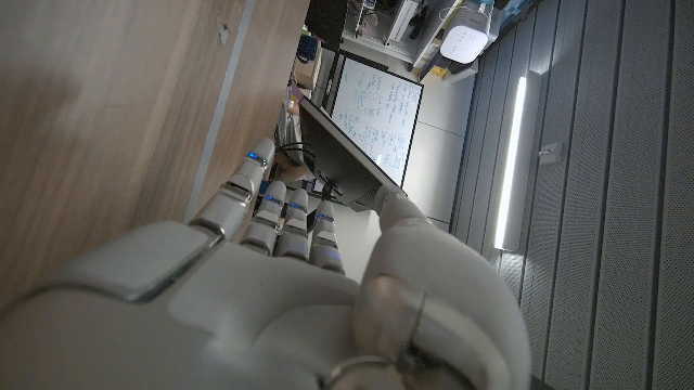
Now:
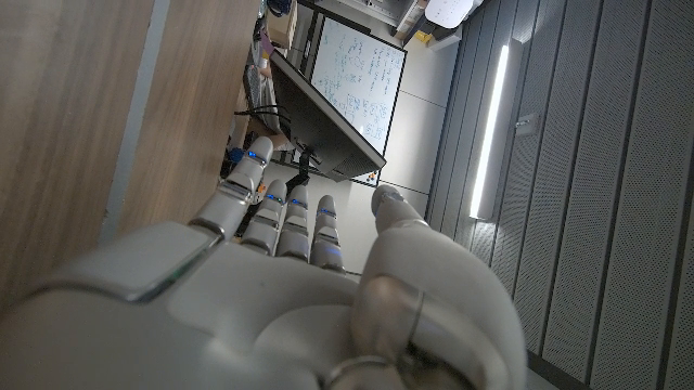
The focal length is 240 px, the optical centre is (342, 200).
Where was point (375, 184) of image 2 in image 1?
hidden
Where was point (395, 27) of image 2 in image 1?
[411, 64]
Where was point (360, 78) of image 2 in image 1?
[378, 111]
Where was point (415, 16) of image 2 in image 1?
[431, 53]
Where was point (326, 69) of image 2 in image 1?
[346, 104]
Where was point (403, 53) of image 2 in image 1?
[420, 87]
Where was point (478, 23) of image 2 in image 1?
[494, 57]
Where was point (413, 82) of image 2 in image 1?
[431, 114]
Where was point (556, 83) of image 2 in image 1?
[579, 113]
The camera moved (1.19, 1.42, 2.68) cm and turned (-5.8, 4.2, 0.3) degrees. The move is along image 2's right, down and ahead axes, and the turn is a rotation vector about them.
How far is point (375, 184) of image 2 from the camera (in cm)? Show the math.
In image 1: hidden, so can't triangulate
Depth by eye: about 213.9 cm
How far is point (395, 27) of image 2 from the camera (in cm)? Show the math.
In image 1: (411, 64)
Lens distortion: small, but non-square pixels can throw off triangulation
Depth by eye: about 223.5 cm
